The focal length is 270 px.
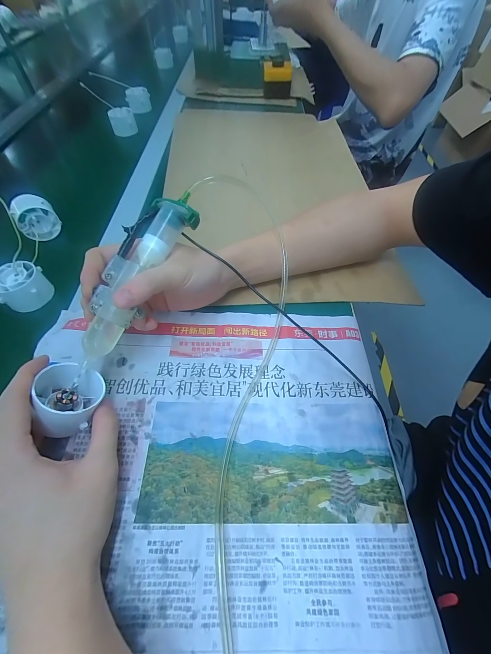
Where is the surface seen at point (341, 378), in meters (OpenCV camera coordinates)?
(0.099, 0.053, 0.274)

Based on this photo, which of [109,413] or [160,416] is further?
[160,416]

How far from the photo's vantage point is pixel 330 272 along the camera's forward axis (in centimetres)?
35.8

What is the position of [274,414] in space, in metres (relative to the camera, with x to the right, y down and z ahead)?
(0.028, 0.083, 0.253)

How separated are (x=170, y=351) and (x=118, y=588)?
183mm

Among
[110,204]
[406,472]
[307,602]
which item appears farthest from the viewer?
[110,204]

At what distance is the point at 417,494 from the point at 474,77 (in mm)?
2281

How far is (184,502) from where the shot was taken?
0.693 ft

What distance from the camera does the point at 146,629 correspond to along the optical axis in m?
0.17

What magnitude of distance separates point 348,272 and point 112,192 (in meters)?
1.60

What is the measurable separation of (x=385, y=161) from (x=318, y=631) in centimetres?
99.5

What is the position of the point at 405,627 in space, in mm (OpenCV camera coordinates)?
(105, 197, 174)

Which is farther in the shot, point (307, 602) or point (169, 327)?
point (169, 327)

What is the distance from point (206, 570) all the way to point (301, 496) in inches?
3.39

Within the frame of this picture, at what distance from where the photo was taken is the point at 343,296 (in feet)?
1.10

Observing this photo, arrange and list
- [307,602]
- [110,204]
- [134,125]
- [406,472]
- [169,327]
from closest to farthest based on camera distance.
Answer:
[307,602]
[169,327]
[406,472]
[134,125]
[110,204]

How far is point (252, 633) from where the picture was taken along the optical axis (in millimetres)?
173

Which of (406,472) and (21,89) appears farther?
(21,89)

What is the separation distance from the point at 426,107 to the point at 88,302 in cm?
95.2

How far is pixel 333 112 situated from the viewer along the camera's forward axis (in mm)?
1478

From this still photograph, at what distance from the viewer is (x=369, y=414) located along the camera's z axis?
0.25 m

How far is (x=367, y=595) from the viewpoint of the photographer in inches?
7.24

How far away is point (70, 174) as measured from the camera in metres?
1.30
